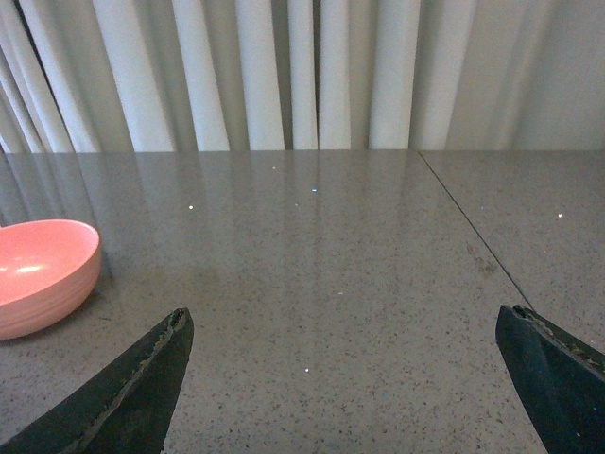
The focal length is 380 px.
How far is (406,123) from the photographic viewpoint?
2.383ft

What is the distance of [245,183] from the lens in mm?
600

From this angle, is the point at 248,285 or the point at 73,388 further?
the point at 248,285

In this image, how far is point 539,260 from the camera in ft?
1.342

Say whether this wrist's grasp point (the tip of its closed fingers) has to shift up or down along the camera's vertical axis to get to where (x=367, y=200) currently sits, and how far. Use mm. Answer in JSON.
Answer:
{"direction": "up", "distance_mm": 68}

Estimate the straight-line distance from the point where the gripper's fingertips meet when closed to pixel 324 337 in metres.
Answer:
0.226

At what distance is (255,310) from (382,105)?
0.516m

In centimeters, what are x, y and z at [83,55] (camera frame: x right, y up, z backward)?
(-39.7, 32.0, -67.6)

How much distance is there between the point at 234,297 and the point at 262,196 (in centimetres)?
23.0

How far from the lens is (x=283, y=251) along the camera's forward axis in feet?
1.419

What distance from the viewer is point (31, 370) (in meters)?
0.291

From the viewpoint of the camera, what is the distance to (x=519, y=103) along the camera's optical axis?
2.372 feet

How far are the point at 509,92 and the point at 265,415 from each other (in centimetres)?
73.2

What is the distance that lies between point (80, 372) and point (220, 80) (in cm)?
56.5

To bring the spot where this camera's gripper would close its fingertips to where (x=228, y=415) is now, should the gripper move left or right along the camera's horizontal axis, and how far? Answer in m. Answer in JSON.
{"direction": "left", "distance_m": 0.059}

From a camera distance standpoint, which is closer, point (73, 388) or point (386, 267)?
point (73, 388)

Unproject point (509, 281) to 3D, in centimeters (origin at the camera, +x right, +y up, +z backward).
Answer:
(20.9, -5.0, -37.7)

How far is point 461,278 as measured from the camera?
38.2 centimetres

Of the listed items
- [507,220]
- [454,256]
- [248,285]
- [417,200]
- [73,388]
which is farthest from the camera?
[417,200]

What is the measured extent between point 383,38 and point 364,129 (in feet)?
0.556

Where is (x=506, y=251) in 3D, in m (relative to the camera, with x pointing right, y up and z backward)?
(0.231, -0.022, -0.425)

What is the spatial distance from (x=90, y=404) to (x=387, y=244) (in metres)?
0.401

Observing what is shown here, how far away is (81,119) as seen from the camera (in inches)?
28.41

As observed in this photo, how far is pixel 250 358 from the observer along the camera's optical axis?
0.974ft

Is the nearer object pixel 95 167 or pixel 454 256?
pixel 454 256

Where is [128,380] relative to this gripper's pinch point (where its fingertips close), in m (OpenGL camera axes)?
(-0.041, -0.005, 0.030)

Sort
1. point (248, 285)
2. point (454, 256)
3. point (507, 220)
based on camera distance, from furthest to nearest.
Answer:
point (507, 220), point (454, 256), point (248, 285)
